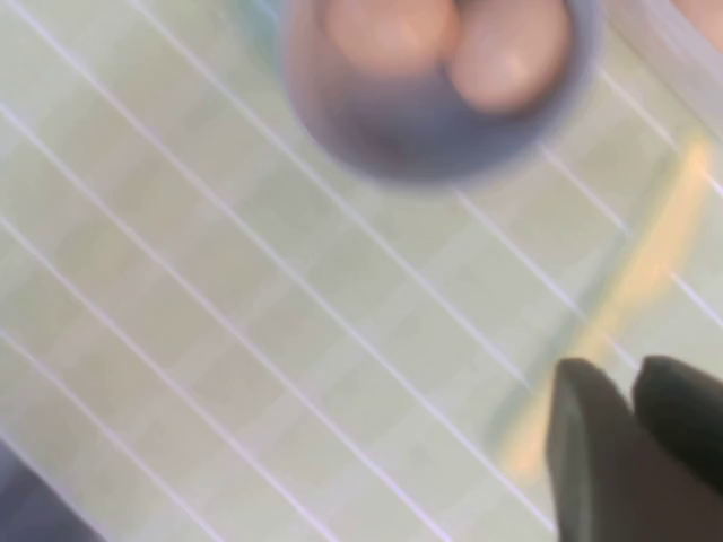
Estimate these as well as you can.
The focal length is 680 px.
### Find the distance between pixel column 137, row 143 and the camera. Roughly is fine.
0.32 metres

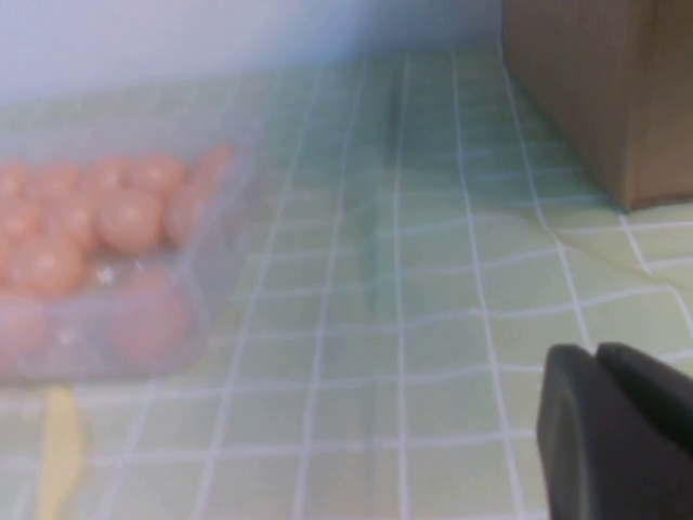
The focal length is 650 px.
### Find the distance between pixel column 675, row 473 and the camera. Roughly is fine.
0.07 metres

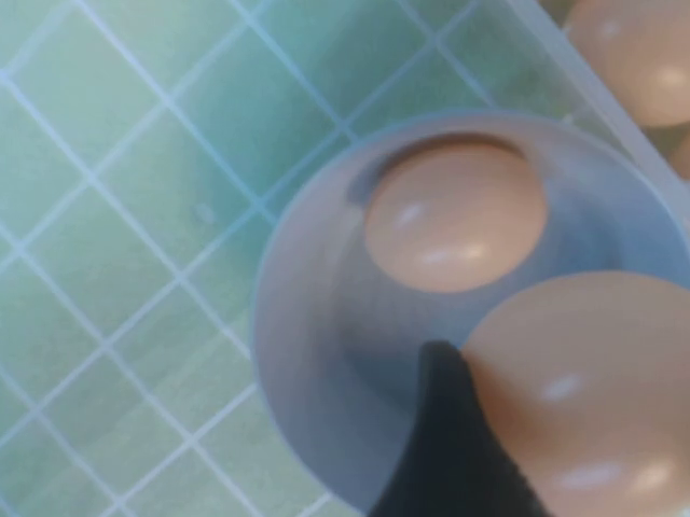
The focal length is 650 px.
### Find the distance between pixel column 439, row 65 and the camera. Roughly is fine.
0.21 metres

